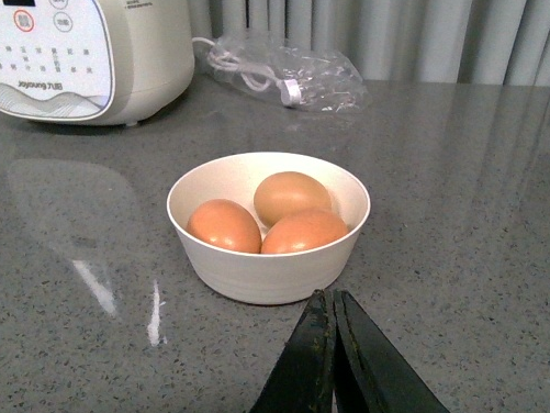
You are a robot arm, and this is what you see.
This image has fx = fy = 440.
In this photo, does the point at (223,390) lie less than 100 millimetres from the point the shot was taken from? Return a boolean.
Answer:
False
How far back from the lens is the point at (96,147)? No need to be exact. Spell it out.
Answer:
Four hundred thirty-two millimetres.
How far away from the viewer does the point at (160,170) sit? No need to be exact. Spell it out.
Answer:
Three hundred ninety-two millimetres.
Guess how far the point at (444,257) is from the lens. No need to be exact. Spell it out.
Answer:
Two hundred eighty-six millimetres.
